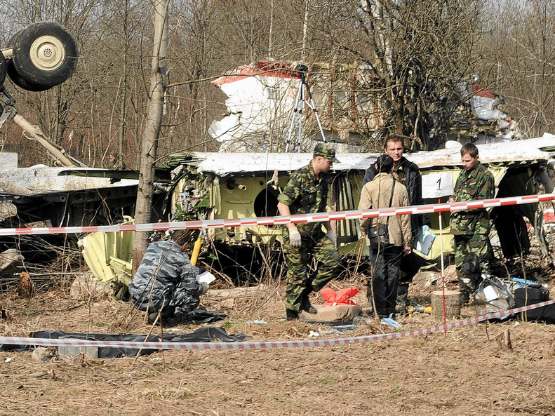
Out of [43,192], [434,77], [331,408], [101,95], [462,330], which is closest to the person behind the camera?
[331,408]

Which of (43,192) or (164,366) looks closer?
(164,366)

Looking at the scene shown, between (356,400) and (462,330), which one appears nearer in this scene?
(356,400)

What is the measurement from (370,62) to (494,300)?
12075 millimetres

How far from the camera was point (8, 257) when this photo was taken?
1685cm

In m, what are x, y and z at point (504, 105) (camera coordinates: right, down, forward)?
(4.33, -1.96, 28.39)

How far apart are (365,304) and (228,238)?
2508 mm

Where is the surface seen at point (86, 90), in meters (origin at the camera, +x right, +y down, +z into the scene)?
(-5.11, -3.14, 39.46)

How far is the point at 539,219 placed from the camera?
19182 millimetres

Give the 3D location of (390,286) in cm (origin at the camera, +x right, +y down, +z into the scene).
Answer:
(112, 78, 1476)

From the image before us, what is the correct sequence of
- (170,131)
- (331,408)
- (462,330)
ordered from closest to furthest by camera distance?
1. (331,408)
2. (462,330)
3. (170,131)

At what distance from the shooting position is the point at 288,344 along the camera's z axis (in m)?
12.0

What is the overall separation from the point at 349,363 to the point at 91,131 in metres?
28.3

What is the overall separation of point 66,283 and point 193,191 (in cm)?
214

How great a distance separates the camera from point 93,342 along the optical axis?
11.3 m

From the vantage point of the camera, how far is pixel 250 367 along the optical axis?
37.9 feet

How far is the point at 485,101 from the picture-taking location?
2767 cm

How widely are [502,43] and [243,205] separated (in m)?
22.8

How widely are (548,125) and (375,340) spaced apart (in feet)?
78.8

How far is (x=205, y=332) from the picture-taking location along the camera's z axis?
13199 mm

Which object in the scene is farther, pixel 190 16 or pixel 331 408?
pixel 190 16

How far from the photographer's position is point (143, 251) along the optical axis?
1671cm

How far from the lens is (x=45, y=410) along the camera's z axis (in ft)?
31.0
